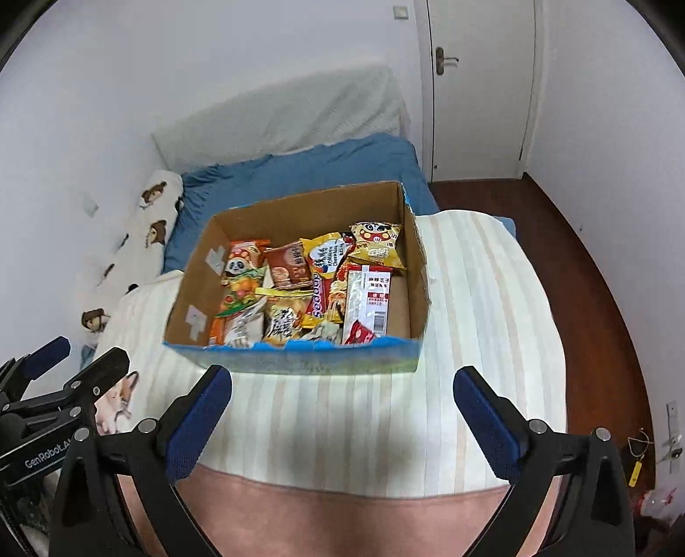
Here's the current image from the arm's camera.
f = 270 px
Find the real distance, not the image one, between point x=280, y=482 and point x=247, y=89. In cm, please. Answer in JSON.

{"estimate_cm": 172.5}

From where this photo was taken, how far away is point x=247, y=89 (cm)? Answer in JSON.

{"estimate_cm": 121.9}

Depth estimate for point x=267, y=123, please. In cm, please. Answer in JSON.

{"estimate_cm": 135.8}

How far is point x=155, y=270 located from point x=267, y=123 (cm)? Answer in JSON.

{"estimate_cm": 101.9}

Camera distance of point x=551, y=383 (cm)? Answer in JSON.

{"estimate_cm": 25.7}

